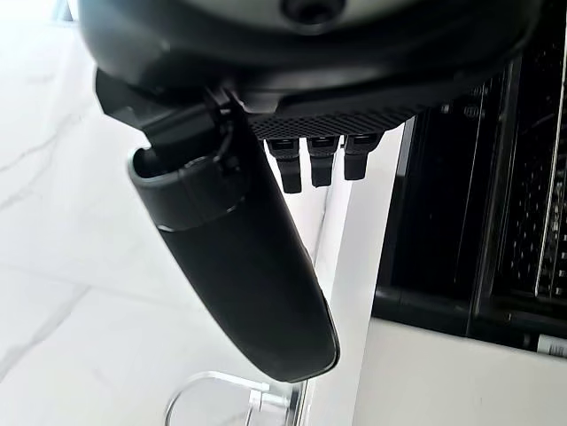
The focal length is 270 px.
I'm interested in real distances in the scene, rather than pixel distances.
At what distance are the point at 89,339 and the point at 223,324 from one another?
75.7 cm

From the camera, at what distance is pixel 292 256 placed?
0.229 ft

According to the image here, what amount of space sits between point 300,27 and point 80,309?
2.659 feet

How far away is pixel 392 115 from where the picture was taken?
0.219 feet

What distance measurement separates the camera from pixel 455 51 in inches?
1.65

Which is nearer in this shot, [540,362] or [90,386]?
[540,362]

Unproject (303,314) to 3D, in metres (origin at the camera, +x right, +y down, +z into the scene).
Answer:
(0.006, 0.027, 0.077)

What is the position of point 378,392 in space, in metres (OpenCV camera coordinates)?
(0.089, 0.158, 0.245)

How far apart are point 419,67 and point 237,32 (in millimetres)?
30

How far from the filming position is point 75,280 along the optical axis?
64.5 centimetres

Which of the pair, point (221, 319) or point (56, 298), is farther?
point (56, 298)

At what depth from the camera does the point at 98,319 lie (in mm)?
634

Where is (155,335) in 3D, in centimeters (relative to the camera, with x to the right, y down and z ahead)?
(-29.7, 26.6, 62.1)

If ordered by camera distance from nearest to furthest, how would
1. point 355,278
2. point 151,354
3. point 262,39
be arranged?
point 262,39
point 355,278
point 151,354

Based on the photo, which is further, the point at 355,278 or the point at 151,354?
the point at 151,354

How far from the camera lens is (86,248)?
0.648 metres

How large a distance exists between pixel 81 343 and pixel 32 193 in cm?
39.2

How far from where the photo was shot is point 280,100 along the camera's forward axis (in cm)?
5.1

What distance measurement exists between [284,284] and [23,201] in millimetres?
886

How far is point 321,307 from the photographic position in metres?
0.082

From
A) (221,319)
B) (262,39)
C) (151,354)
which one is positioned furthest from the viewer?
(151,354)

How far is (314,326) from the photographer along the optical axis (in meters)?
0.081
